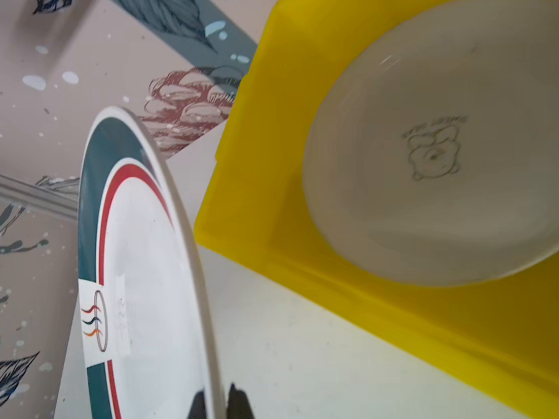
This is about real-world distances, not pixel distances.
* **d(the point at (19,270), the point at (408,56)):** 32.3 in
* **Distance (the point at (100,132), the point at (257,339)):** 10.9 in
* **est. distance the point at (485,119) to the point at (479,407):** 6.9 in
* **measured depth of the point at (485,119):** 10.2 in
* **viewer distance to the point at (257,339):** 14.3 in
